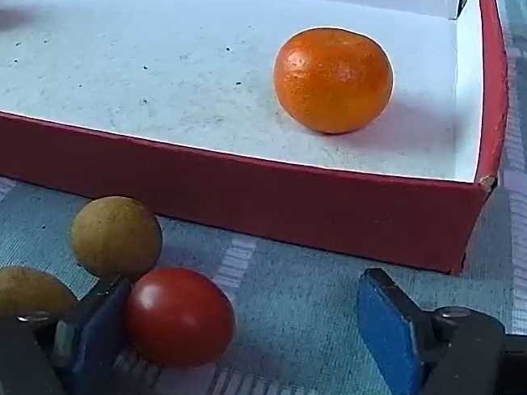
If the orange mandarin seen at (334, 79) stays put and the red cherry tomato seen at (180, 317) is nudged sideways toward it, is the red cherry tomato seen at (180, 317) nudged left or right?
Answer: Right.
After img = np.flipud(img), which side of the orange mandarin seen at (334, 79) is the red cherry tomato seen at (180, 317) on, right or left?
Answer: Left.
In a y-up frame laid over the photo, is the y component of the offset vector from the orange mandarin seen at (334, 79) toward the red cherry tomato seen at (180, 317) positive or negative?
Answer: Negative.
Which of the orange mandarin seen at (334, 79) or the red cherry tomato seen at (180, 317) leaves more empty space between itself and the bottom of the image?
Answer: The orange mandarin.
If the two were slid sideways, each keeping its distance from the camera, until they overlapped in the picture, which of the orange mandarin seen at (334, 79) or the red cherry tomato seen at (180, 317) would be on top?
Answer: The red cherry tomato.
